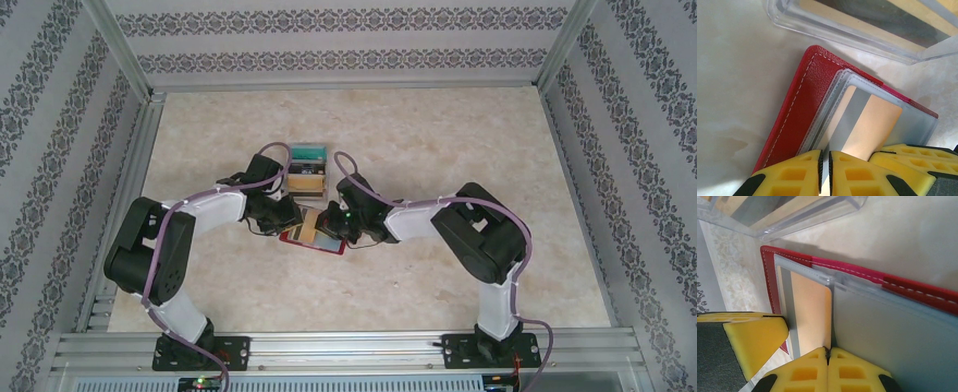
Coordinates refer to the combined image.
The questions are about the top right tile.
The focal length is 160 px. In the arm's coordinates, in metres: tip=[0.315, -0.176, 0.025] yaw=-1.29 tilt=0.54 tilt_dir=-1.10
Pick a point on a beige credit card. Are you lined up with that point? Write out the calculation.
Beige credit card: pixel (872, 122)
Going straight down, the gripper lands at: (825, 156)
Offset right in the picture ~ 0.034 m
Offset up in the picture ~ 0.014 m
Picture right, in the arm's axes = (cos(yaw), sin(yaw)) = (cos(-1.29), sin(-1.29)) = (0.277, -0.961)
Picture up, in the arm's axes = (-sin(yaw), cos(yaw)) = (0.961, 0.277)
Move = offset right * picture right + offset up * picture up = 0.034 * (0.277, -0.961) + 0.014 * (0.961, 0.277) = (0.023, -0.029) m
New position = tip + move = (0.315, -0.176) + (0.023, -0.029) = (0.338, -0.205) m
Length of the move = sqrt(0.023**2 + (-0.029)**2) = 0.037 m
Lined up (within 0.02 m)? 0.037 >= 0.02, so no
